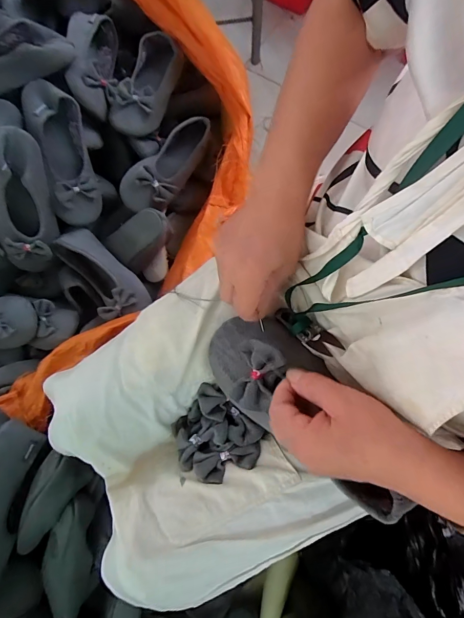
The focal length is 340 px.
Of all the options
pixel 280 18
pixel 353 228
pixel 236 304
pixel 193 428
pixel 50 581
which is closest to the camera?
pixel 353 228

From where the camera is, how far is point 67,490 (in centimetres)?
52.8

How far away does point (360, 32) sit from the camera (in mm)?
282

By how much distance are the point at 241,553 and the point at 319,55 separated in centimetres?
46.3

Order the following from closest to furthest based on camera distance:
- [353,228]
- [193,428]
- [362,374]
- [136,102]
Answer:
[353,228] → [362,374] → [193,428] → [136,102]

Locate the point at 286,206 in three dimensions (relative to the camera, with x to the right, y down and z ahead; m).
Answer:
(0.050, -0.094, 0.314)

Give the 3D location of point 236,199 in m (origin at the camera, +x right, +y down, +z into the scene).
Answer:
(0.009, -0.198, 0.623)

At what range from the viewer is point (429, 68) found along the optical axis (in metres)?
0.171

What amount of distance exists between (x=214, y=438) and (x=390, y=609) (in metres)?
0.276

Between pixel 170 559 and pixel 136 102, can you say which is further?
pixel 136 102

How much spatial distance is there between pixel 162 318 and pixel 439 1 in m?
0.331

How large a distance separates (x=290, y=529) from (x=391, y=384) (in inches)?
7.68

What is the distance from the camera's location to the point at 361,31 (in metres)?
0.282

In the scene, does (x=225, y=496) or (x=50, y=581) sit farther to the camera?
(x=50, y=581)

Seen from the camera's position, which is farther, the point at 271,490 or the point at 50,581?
the point at 50,581

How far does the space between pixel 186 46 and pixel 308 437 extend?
2.568ft

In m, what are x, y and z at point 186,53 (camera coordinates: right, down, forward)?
(-0.092, -0.521, 0.697)

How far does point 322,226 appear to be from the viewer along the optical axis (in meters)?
0.315

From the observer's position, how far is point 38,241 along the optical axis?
0.614 m

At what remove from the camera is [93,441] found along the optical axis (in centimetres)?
37.2

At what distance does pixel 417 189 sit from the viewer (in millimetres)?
187

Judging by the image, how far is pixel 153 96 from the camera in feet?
2.164

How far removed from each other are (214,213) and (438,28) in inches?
18.43
